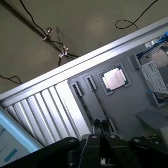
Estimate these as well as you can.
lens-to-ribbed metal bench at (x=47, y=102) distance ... 14 inches
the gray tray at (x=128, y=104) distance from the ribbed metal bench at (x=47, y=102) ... 8 inches
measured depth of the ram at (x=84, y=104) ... 13 inches
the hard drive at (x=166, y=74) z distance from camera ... 8 inches
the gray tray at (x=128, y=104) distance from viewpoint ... 13 inches
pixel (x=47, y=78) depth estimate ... 14 inches
